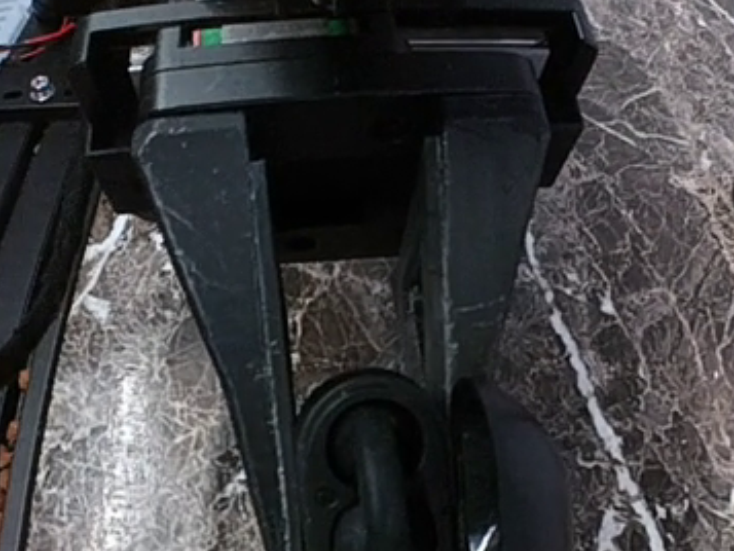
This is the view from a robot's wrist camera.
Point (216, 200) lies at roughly 11.0 cm from the camera.
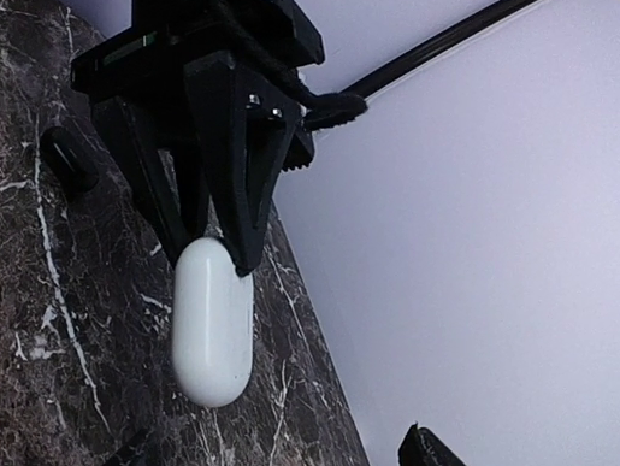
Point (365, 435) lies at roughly 61.8 cm from the camera.
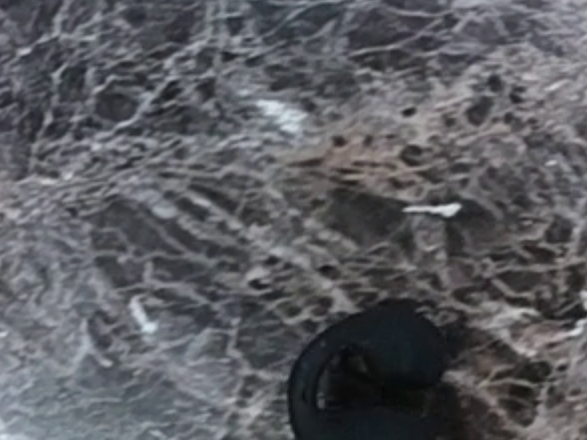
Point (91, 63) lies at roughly 11.9 cm from the camera.
